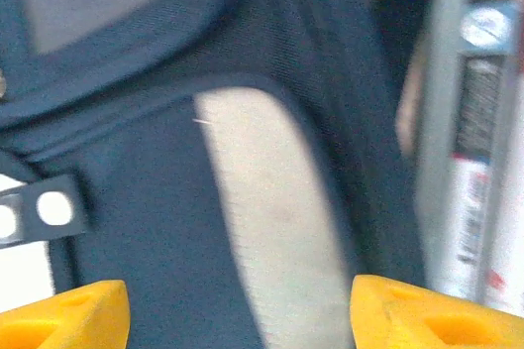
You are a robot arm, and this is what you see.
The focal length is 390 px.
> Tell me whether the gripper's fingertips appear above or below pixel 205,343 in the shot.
The gripper's fingertips appear above pixel 205,343 in the shot.
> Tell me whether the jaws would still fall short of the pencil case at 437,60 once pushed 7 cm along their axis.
Yes.
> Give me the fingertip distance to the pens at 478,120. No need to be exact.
Around 13 cm to the pens at 478,120.
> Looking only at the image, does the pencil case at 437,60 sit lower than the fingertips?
No.
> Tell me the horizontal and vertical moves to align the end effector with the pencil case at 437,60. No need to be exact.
Move 9 cm to the right and 3 cm up.
